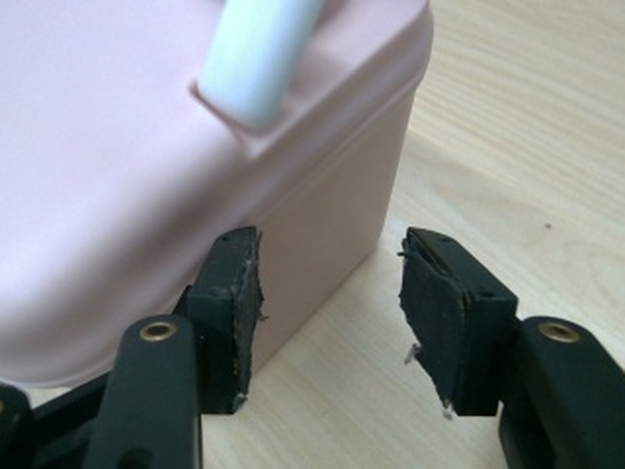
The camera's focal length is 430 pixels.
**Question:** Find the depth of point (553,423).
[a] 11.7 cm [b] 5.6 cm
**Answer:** b

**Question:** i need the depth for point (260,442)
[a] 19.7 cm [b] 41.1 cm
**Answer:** a

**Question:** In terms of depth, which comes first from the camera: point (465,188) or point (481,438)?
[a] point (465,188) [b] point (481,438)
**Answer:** b

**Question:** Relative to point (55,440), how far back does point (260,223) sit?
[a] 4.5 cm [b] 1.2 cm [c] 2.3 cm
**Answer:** a

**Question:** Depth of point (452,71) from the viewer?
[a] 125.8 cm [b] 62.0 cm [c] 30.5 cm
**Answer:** c

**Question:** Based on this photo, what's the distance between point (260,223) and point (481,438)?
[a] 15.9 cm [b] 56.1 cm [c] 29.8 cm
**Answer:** a

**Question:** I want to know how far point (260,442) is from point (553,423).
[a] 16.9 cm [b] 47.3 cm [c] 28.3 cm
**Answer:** a

